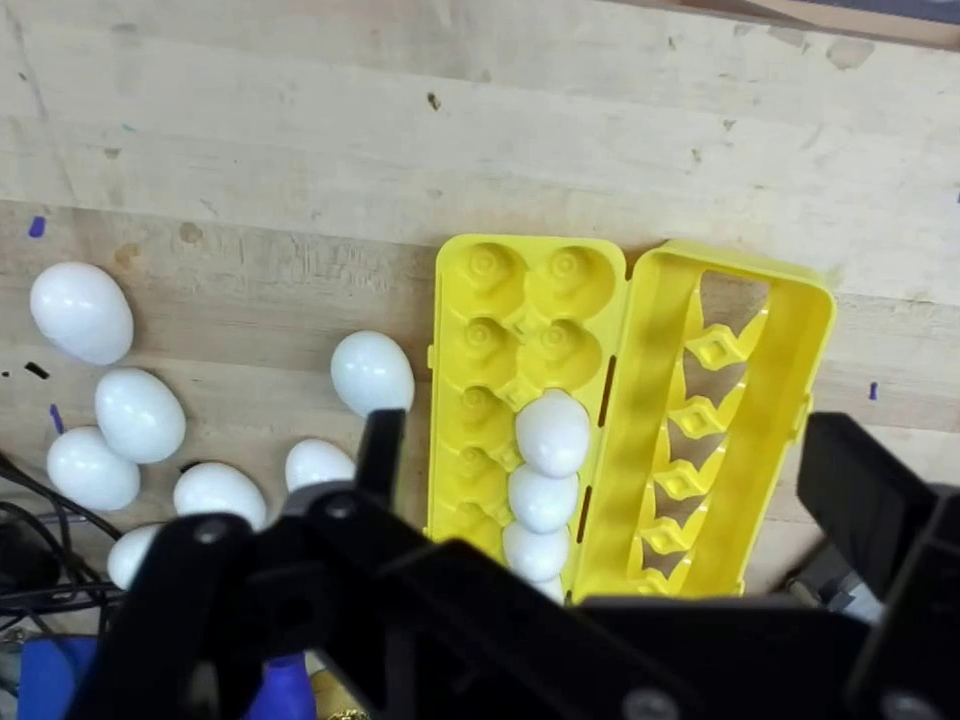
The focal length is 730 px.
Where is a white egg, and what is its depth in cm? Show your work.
Location: (80, 311)
Edge pixels: (58, 347), (110, 276)
Span in the image = sqrt((110 - 58)**2 + (347 - 276)**2) = 88 px
Actual span ~ 4.7 cm
Depth = focal length * actual span / span in the image = 730 * 4.7 / 88 = 39.0 cm
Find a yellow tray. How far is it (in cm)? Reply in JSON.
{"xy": [547, 318], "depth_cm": 41.3}
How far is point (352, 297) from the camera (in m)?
0.432
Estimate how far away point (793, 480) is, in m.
0.514
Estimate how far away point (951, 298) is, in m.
0.444
